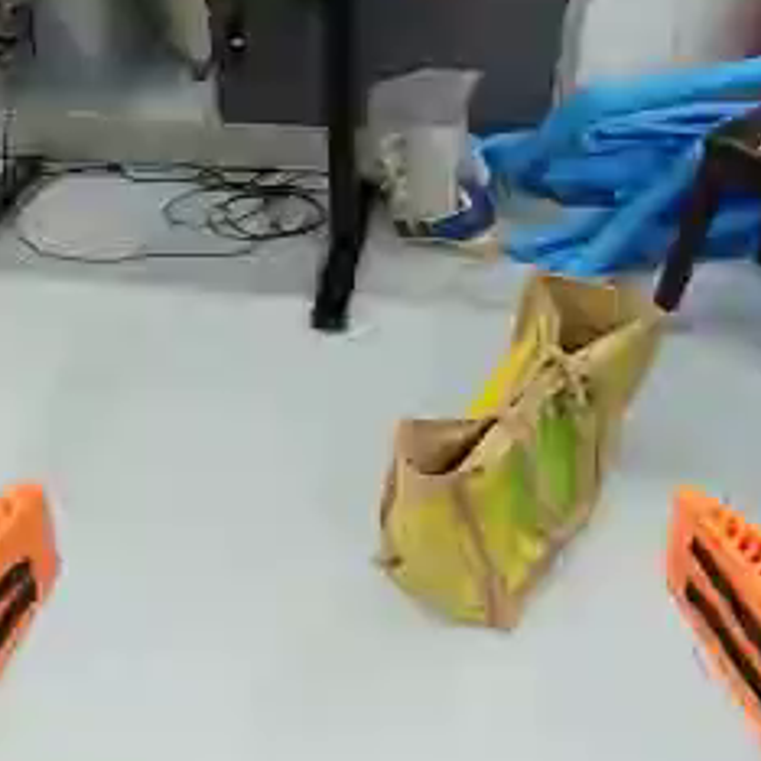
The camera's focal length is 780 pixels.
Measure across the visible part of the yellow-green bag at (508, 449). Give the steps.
Physical size ≈ 53.9 cm
Edge pixels: (406, 594), (628, 281)
Size in pixels = √((628 - 406)² + (594 - 281)²) = 384 px
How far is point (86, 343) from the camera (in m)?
1.509
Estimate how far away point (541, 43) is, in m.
1.752
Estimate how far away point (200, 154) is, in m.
1.998
